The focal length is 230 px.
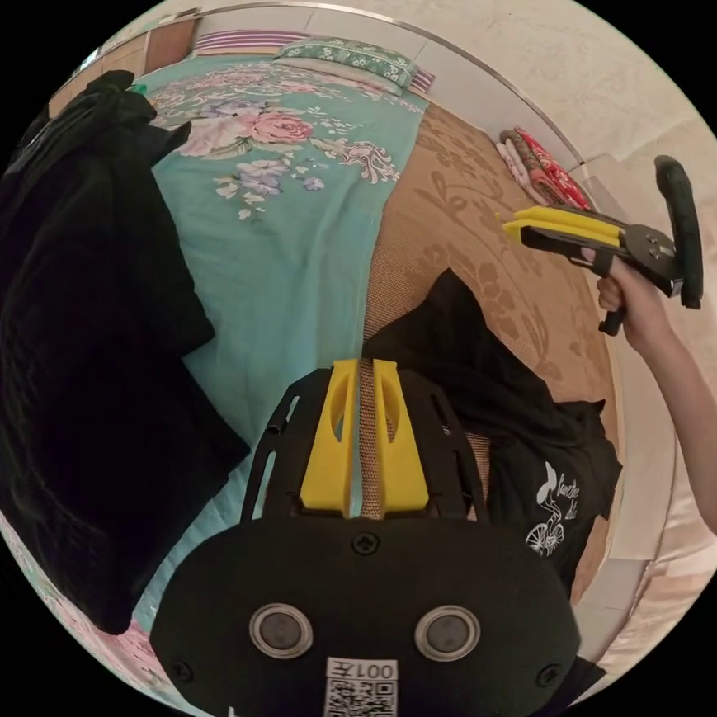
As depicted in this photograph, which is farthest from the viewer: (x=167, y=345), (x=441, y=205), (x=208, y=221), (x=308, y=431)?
(x=441, y=205)

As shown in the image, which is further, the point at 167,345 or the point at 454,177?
the point at 454,177

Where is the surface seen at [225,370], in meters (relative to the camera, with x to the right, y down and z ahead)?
(-0.090, 0.008, 0.144)

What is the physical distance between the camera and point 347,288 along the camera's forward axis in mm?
189

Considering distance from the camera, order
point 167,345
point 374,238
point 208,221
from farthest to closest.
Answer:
point 374,238 > point 208,221 > point 167,345

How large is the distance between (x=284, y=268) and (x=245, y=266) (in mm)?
31

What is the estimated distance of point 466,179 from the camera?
37.7 cm

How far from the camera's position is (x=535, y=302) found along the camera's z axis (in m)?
0.325

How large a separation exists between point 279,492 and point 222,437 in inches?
3.40

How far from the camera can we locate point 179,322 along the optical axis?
121mm

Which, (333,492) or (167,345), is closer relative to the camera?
(333,492)

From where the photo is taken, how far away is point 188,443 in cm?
10.5

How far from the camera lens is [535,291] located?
339 mm

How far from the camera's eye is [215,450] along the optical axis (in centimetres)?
11.6

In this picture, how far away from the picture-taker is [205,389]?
0.448 ft

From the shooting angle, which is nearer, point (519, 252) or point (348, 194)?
point (348, 194)

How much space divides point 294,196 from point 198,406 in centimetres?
20.6

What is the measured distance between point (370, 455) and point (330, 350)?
0.085 m

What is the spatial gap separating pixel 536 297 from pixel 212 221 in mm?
482

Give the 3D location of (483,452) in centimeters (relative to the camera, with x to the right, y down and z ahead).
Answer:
(13.4, 10.2, 21.6)

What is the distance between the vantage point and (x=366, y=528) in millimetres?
49

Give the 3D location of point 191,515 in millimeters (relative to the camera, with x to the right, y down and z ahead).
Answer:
(-100, 91, 97)

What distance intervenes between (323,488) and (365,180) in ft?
1.032
